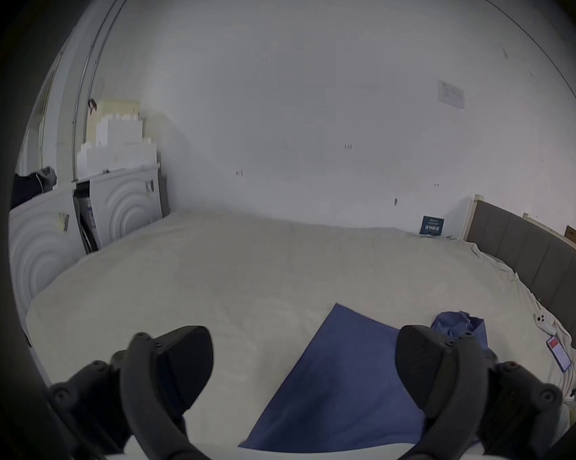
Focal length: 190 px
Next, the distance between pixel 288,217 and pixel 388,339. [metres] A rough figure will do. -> 0.95m
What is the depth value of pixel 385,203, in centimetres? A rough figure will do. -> 108cm
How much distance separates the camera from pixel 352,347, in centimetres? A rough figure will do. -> 35cm
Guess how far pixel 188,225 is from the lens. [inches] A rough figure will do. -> 38in
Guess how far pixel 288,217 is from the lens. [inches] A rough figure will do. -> 48in
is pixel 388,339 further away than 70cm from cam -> No
